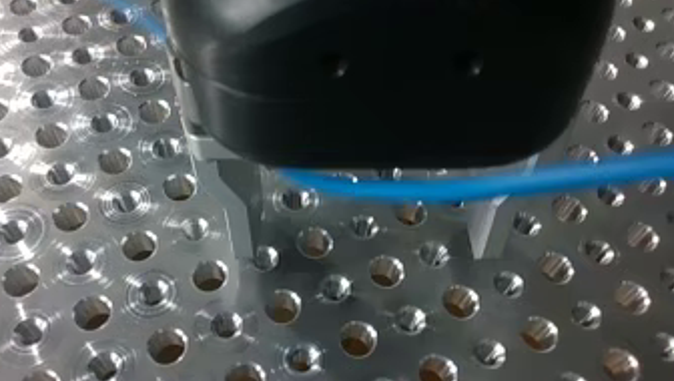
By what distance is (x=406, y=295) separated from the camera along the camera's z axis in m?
0.157

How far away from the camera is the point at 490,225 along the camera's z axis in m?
0.153

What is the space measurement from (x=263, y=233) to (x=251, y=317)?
0.024 meters

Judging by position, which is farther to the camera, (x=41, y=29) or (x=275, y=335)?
(x=41, y=29)

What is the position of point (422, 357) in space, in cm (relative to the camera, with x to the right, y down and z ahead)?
(2.1, 4.1, 14.8)

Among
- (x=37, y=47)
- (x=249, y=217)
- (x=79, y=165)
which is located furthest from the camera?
(x=37, y=47)

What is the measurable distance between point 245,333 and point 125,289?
0.032m

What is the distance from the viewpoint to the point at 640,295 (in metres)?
0.164

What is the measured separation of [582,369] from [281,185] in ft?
0.298

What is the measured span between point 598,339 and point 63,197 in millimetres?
145

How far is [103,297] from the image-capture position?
14.9 cm

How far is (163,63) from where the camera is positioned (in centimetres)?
19.4

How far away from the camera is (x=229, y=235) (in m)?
0.151

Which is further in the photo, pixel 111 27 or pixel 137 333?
pixel 111 27

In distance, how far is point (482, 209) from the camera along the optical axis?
0.515 ft

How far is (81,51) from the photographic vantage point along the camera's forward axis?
0.194 metres

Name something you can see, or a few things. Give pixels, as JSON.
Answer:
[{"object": "blue cable", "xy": [510, 181]}]

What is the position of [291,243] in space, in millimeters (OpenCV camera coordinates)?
(-12, 14, 162)
